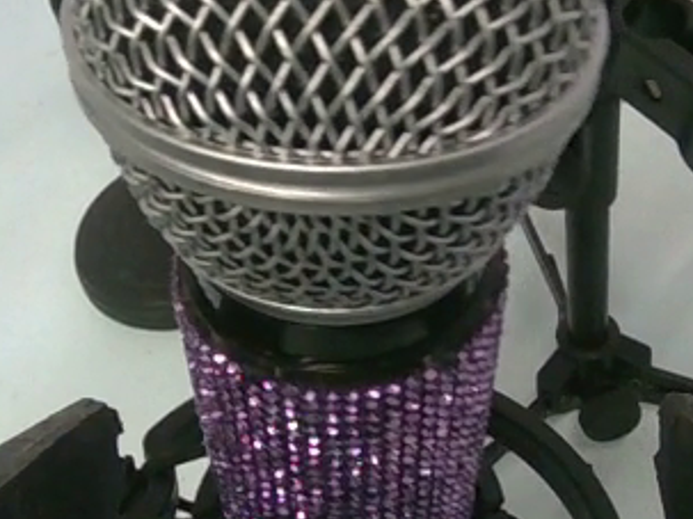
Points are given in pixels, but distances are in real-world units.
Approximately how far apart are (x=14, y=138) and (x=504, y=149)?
524 mm

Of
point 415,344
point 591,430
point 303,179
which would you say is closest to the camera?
point 303,179

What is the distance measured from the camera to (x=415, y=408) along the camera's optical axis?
114 mm

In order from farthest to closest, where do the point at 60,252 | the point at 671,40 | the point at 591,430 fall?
the point at 60,252 → the point at 591,430 → the point at 671,40

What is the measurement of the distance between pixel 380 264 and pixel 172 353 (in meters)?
0.355

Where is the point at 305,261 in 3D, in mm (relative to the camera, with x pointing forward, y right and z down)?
(94, -4, 0)

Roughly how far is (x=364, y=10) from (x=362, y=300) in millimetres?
30

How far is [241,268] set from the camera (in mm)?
98

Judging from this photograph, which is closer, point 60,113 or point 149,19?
point 149,19

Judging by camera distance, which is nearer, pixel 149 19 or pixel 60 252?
pixel 149 19

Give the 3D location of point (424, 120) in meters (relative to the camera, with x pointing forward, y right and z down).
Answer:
(0.084, 0.007, -0.012)

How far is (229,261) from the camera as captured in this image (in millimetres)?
98

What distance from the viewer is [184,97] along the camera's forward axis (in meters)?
0.087

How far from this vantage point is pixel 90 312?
1.529ft

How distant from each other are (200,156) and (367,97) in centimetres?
1.6

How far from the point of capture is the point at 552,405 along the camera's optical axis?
1.175 ft

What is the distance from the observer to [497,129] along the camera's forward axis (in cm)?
8.6

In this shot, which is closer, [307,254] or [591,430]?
[307,254]

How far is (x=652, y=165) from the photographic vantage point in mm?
460

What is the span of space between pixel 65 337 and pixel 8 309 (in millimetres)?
38

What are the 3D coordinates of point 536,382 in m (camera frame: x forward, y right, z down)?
(0.355, 0.069, 0.045)

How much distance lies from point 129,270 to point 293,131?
0.387 meters

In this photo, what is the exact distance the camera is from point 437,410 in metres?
0.117
